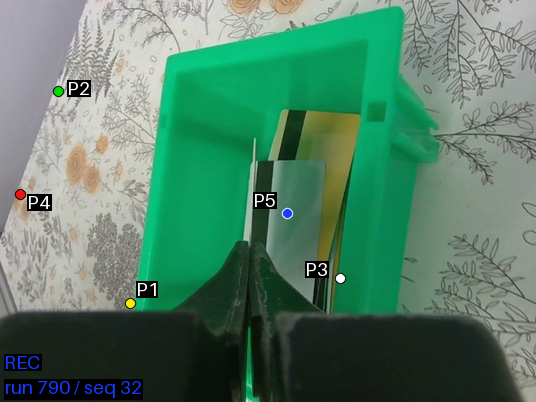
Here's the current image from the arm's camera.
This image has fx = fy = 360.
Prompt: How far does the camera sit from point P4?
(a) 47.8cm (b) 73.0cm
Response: (a)

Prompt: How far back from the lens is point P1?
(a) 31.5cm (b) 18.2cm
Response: (a)

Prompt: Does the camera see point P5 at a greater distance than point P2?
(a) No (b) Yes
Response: (a)

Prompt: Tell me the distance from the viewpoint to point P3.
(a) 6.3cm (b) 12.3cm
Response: (b)

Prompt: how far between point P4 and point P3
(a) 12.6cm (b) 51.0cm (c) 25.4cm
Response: (b)

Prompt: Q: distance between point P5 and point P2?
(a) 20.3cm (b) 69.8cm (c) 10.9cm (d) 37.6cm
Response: (d)

